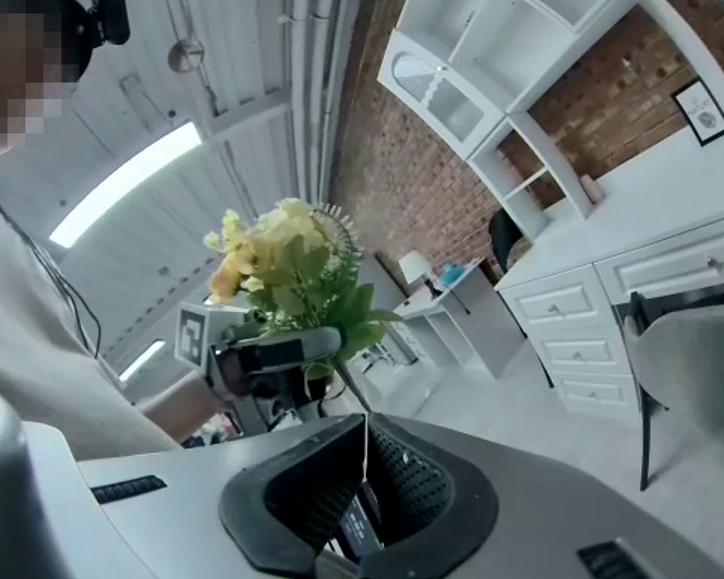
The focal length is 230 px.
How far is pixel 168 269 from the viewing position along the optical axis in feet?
7.74

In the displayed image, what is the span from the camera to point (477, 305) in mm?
1447

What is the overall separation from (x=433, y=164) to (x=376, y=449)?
168.4cm

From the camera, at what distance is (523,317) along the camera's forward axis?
0.74m

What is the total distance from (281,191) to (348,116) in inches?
57.31

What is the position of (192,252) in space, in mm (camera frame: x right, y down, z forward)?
(-2156, -495, 2498)

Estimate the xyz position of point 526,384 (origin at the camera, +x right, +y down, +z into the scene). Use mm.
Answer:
(1000, 564, 1111)

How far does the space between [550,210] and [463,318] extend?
2.684ft

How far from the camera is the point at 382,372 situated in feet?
10.05

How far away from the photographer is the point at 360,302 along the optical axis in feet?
0.68

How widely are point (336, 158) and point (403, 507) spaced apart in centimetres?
267.4

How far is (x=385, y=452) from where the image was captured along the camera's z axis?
8.4cm

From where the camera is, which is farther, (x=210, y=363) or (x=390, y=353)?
(x=390, y=353)

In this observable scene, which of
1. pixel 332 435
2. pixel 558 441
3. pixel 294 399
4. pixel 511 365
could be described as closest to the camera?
pixel 332 435

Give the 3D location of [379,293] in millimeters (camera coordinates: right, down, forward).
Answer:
(226, 46, 2812)

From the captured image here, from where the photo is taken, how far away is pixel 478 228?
1.43 metres

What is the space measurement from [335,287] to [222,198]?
2673mm

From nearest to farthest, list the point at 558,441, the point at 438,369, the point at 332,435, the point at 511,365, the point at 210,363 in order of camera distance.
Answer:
the point at 332,435 → the point at 210,363 → the point at 558,441 → the point at 511,365 → the point at 438,369

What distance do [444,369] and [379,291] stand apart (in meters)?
1.23

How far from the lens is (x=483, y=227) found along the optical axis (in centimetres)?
139.5

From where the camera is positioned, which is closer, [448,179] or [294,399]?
[294,399]

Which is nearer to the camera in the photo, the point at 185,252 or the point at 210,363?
the point at 210,363

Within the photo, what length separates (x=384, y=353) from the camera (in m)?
3.04
